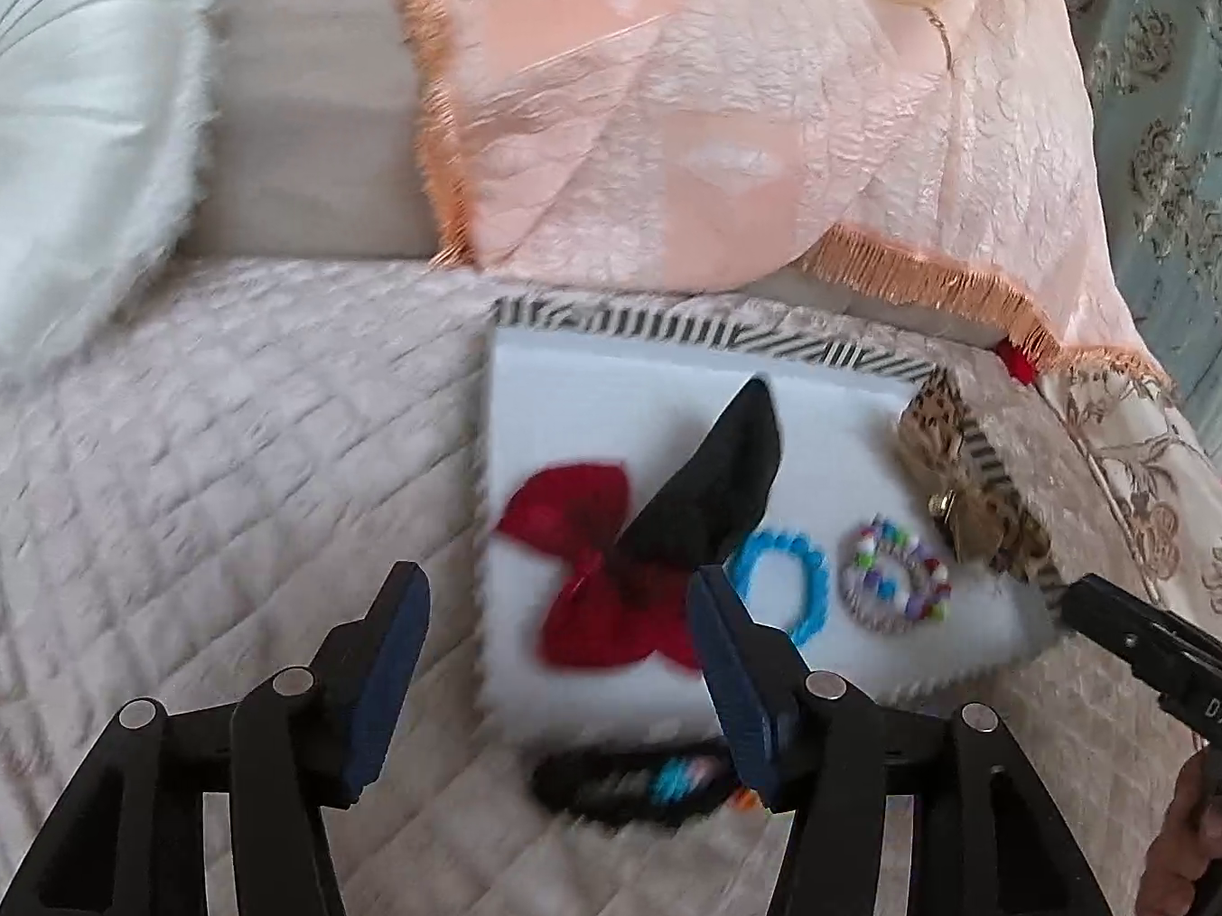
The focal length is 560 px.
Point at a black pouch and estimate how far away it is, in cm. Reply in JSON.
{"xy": [713, 496], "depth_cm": 20.5}
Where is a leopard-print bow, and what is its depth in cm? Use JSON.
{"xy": [982, 526], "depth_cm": 23.8}
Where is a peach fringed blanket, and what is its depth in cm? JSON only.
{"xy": [744, 62], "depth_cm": 30.5}
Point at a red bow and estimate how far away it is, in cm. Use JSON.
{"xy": [582, 577], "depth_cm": 21.1}
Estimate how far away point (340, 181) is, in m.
0.369
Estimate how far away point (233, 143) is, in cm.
32.9
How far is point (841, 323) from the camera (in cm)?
43.1
